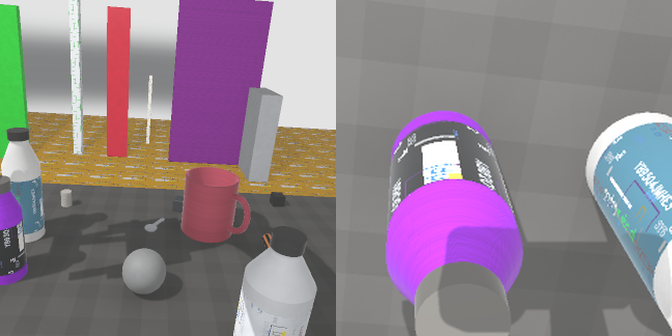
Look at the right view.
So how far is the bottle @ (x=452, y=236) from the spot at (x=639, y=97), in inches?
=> 5.8
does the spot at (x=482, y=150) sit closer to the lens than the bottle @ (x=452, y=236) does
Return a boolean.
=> False
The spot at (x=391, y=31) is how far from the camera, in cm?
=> 30.3
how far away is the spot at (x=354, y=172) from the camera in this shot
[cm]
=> 32.6
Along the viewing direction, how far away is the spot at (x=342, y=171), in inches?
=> 12.8
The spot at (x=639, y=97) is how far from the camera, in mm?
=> 331
